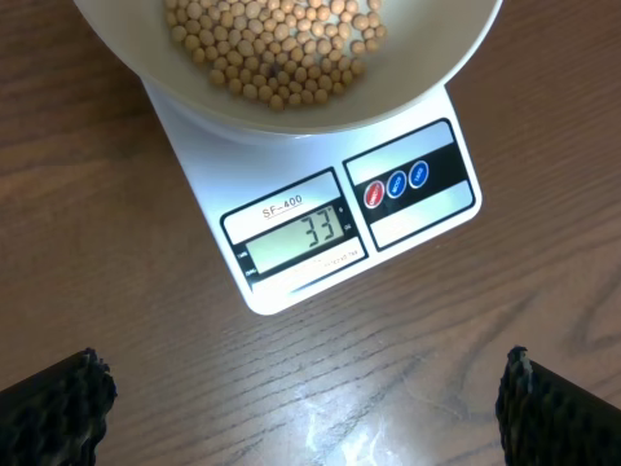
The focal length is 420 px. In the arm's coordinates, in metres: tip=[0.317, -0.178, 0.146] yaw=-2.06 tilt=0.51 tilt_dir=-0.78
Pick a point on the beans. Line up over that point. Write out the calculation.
Beans: pixel (273, 47)
Going straight down, the gripper lands at: (266, 301)
Error right in the picture ≈ -0.001 m
Error up in the picture ≈ 0.125 m
Picture right, in the arm's axes = (cos(yaw), sin(yaw)) = (cos(-2.06), sin(-2.06)) = (-0.470, -0.883)
Picture up, in the arm's axes = (-sin(yaw), cos(yaw)) = (0.883, -0.470)
Move = error right × picture right + error up × picture up = -0.001 × (-0.470, -0.883) + 0.125 × (0.883, -0.470) = (0.111, -0.058) m
Target = tip + move = (0.317, -0.178) + (0.111, -0.058) = (0.428, -0.236) m
Length of the move = √(0.111² + (-0.058)²) = 0.125 m
Lined up before moving (within 0.02 m)? 0.125 ≥ 0.02, so no
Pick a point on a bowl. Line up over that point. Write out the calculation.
Bowl: pixel (423, 65)
Going straight down, the gripper lands at: (266, 301)
Error right in the picture ≈ 0.058 m
Error up in the picture ≈ 0.106 m
Picture right, in the arm's axes = (cos(yaw), sin(yaw)) = (cos(-2.06), sin(-2.06)) = (-0.470, -0.883)
Picture up, in the arm's axes = (-sin(yaw), cos(yaw)) = (0.883, -0.470)
Move = error right × picture right + error up × picture up = 0.058 × (-0.470, -0.883) + 0.106 × (0.883, -0.470) = (0.066, -0.101) m
Target = tip + move = (0.317, -0.178) + (0.066, -0.101) = (0.383, -0.279) m
Length of the move = √(0.066² + (-0.101)²) = 0.121 m
Lined up before moving (within 0.02 m)? 0.121 ≥ 0.02, so no
